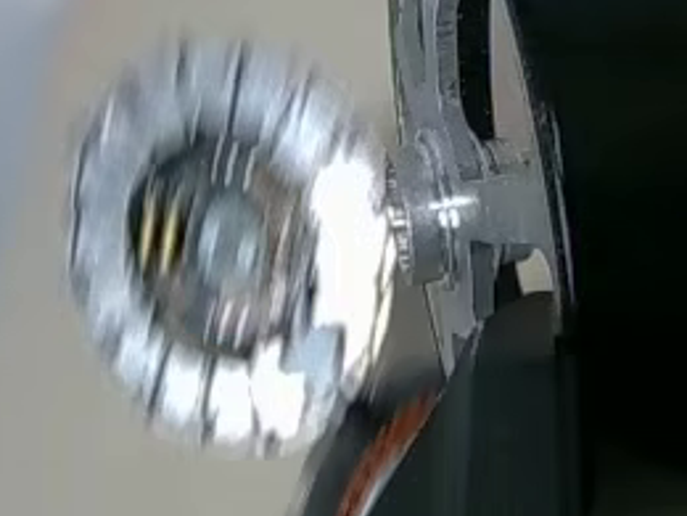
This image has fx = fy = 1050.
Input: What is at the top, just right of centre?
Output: It is part of a grey, metal-looking bracket or frame.
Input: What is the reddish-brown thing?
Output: It is a narrow, slanted strip next to something black, but what it belongs to isn't clear.
Input: Find the distance between the spoked rotor seen at (548, 99) and point (339, 120). Report lengths in m.
Output: 0.136
Input: distance from camera to point (194, 313)? Report lengths in m.
Output: 0.224
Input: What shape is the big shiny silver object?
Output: It is round, like a thick ring with a darker middle.
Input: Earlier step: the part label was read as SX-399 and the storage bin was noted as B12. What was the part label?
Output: The part label was SX-399.
Input: Is the camera closer to point (91, 300) than to point (442, 197)? Return a boolean.
Output: False
Input: How much distance separates the camera from the spoked rotor seen at (548, 99)? Report lengths in m.
Output: 0.075
